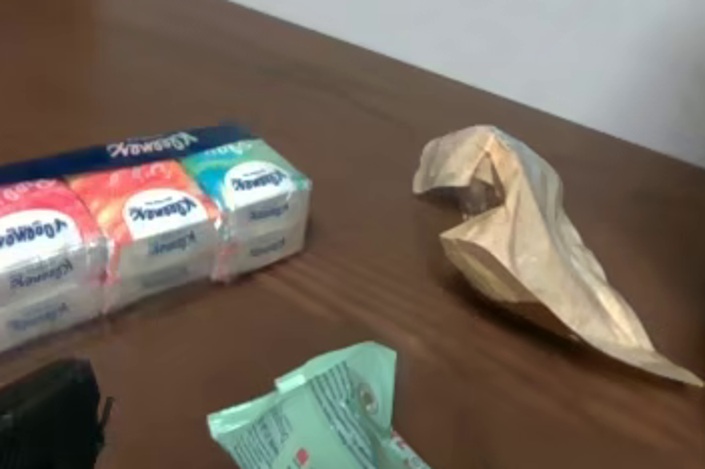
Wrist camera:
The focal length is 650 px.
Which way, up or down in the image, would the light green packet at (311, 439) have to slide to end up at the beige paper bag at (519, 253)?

up

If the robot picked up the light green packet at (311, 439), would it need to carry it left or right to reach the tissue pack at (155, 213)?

left

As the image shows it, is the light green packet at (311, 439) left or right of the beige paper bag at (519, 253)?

left

